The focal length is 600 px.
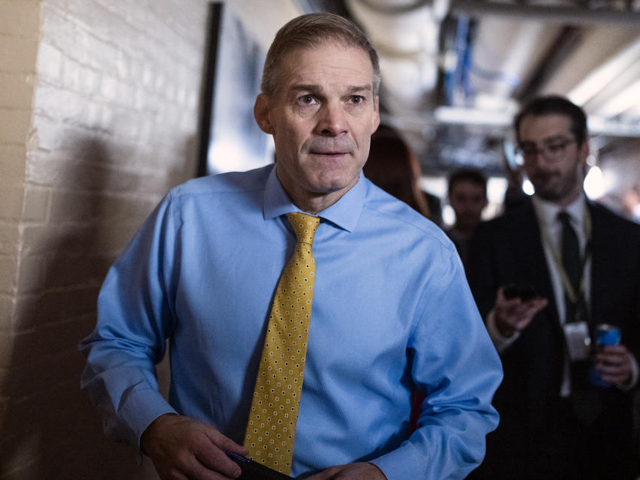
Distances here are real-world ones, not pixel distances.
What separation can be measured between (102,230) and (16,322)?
16.6 inches

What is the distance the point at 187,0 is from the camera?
6.94ft

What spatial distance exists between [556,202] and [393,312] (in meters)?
1.02

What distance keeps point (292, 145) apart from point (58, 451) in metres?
1.05

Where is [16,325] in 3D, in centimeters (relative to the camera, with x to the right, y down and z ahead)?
(-69, 19, 136)

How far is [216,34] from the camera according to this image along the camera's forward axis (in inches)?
91.7

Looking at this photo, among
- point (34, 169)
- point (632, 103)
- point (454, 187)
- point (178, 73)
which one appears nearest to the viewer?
point (34, 169)

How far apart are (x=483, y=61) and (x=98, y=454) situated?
501 cm

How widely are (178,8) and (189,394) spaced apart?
1.39 meters

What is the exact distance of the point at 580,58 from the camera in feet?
16.8

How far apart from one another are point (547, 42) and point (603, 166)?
6187 millimetres

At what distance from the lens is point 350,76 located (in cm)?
118

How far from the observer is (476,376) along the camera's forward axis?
1.23m

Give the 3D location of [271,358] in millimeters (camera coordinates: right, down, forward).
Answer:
(-93, 226, 1140)

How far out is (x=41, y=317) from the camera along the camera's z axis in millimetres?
1456

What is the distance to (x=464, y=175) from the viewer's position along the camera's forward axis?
11.7 feet

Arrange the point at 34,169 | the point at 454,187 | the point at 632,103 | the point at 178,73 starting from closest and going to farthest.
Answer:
1. the point at 34,169
2. the point at 178,73
3. the point at 454,187
4. the point at 632,103

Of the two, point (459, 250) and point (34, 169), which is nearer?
point (34, 169)

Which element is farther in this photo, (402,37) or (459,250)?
(402,37)

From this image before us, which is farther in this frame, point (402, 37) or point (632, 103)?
point (632, 103)

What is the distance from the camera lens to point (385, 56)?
4.20 m

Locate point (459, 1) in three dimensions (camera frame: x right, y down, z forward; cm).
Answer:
(81, -139, 348)

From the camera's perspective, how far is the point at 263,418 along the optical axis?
1.13 meters
